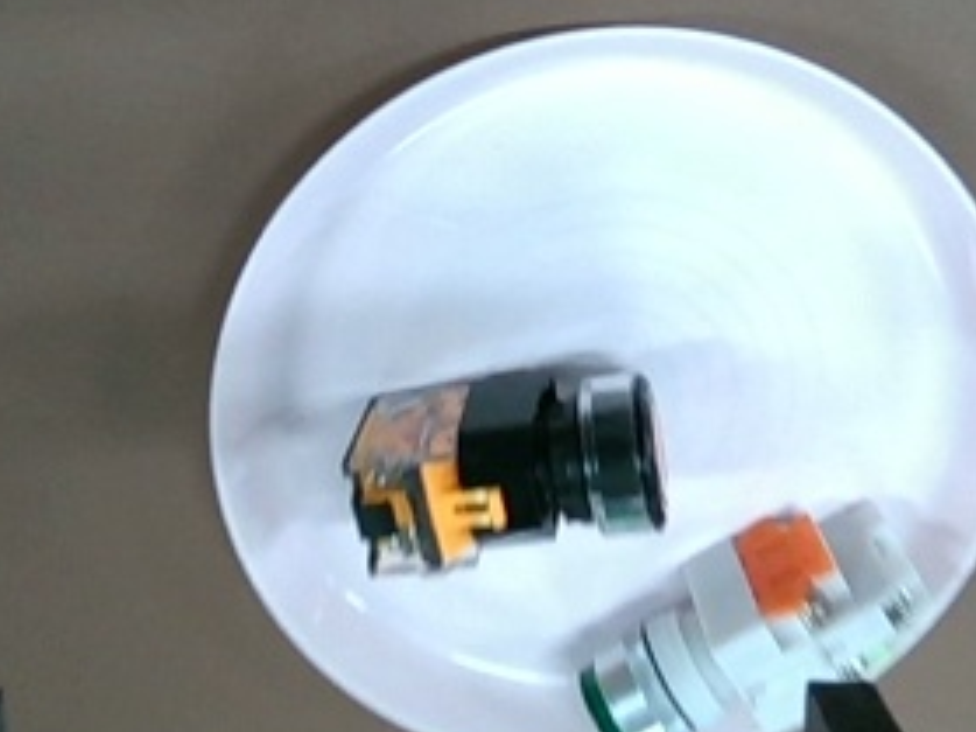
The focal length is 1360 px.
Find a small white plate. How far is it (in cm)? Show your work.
Location: (683, 208)
Edges: (274, 618), (951, 176)
Apparent size = sqrt((951 - 274)**2 + (618 - 176)**2) = 809 px
True size ~ 18.5 cm
Distance from the camera = focal length * true size / apparent size = 1360 * 18.5 / 809 = 31.1 cm
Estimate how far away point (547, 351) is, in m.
0.317
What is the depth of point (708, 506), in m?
0.332
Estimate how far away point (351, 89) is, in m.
0.300
